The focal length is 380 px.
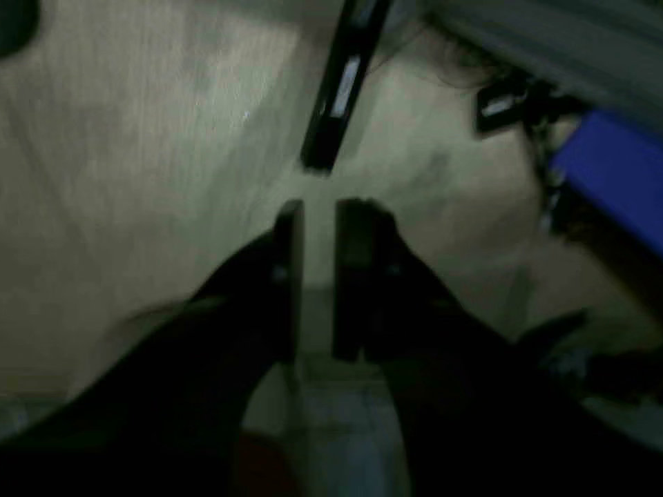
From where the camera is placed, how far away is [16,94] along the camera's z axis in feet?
0.71

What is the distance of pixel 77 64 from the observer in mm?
210

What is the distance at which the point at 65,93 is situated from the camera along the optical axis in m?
0.22

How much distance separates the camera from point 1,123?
0.737ft

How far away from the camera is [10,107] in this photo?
0.22 m

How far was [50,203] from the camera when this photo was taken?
0.26 meters

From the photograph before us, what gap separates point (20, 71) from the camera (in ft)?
0.68

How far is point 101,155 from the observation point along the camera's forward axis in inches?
9.73
